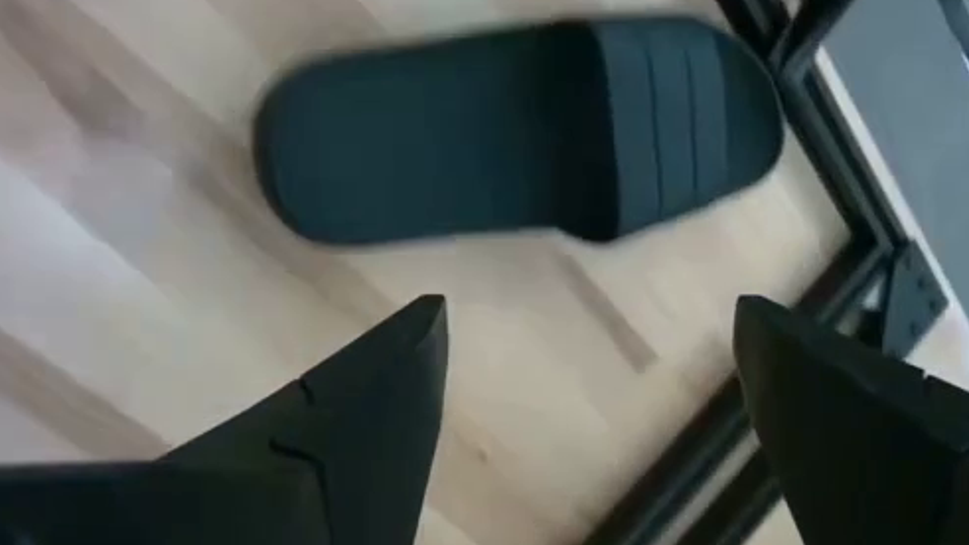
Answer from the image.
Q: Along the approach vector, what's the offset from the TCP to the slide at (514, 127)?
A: 0.165 m forward.
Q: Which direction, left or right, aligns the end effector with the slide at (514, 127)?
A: Easy: left.
